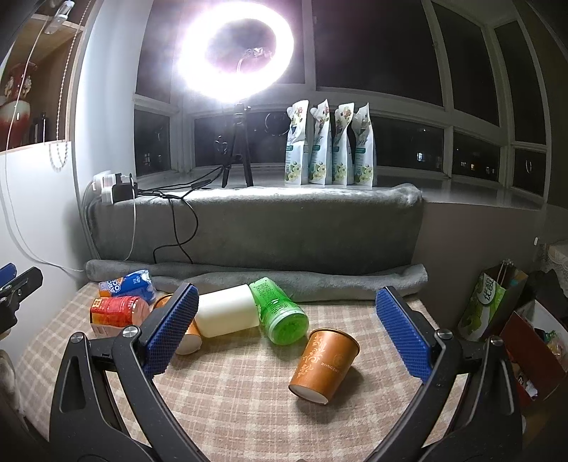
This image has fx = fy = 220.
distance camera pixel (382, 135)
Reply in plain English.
Maybe 106.0 centimetres.
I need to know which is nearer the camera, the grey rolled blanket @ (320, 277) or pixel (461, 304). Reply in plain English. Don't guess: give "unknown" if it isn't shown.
The grey rolled blanket @ (320, 277), it seems.
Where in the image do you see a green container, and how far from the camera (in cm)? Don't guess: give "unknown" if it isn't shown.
(282, 315), 28.6 centimetres
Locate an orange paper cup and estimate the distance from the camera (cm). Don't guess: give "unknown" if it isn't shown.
(325, 364), 20.6 centimetres
